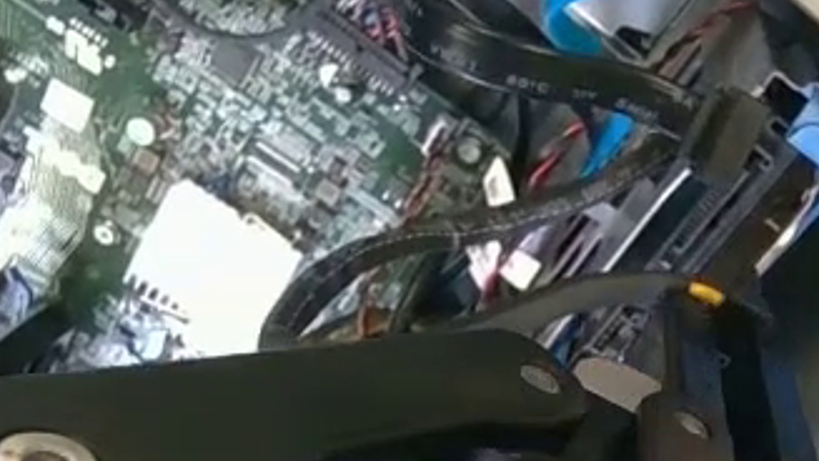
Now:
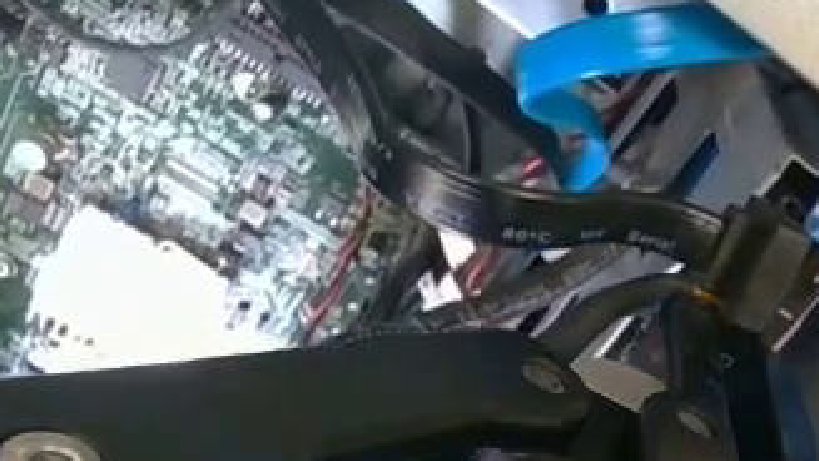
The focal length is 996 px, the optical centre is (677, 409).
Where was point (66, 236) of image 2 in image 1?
[163, 209]
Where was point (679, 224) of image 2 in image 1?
[661, 95]
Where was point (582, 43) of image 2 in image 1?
out of view
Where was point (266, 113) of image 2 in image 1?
[345, 97]
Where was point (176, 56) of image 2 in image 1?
[272, 47]
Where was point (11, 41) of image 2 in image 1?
[135, 30]
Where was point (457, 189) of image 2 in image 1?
[475, 38]
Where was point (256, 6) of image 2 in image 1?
[345, 2]
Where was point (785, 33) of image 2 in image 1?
out of view
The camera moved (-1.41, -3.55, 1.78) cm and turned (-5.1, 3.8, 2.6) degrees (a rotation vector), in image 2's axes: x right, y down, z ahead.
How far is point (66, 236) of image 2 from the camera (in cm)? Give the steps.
Match in image 1: (163, 209)
Lens distortion: too large to triangulate
Estimated depth ≈ 28.5 cm
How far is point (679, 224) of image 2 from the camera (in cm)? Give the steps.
Match in image 1: (661, 95)
Lens distortion: small
Without the rotation = (661, 95) rotated by (5.1, -3.8, -2.6) degrees = (576, -4)
Parallax in y = -4 - 224 = -228 px
Pixels from centre = -4 - 409 = -413 px
Depth = (focal length × move down - pixels from centre × move ahead) / parallax = (996 × (-3.55) - (-413) × 1.78) / (-228) = (-3535.8 - (-735.14)) / (-228) = -2800.66 / (-228) = 12.3 cm
